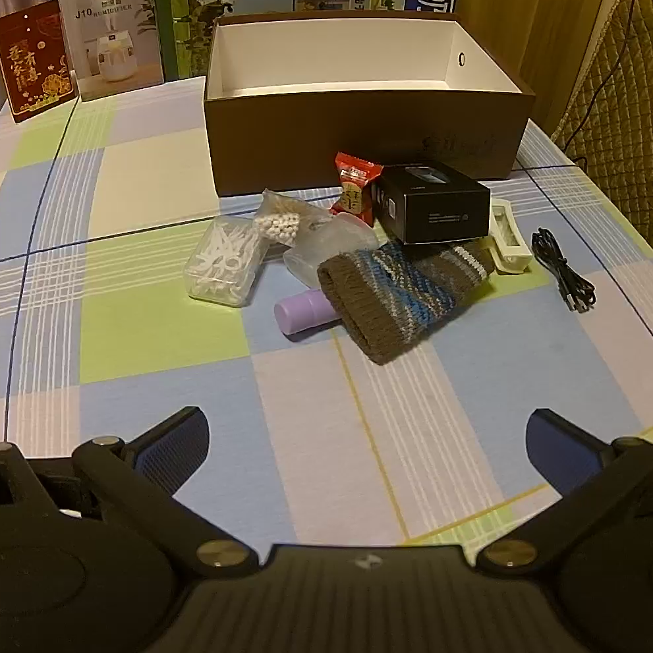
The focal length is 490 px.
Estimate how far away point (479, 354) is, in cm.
40.5
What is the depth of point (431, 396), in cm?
37.7
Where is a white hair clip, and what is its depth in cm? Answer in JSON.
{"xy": [508, 241], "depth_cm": 47.7}
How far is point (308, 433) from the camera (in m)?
0.350
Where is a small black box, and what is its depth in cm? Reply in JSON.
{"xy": [435, 201], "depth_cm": 41.3}
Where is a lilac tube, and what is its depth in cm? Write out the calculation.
Position in the image: (305, 313)
Edges: (277, 323), (329, 302)
Size in the image = sqrt((329 - 277)^2 + (323 - 302)^2) = 56 px
Physical size: about 4.6 cm
Depth = focal length * physical size / size in the image = 490 * 4.6 / 56 = 40.2 cm
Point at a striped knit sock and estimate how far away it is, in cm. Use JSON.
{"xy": [399, 290], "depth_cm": 41.1}
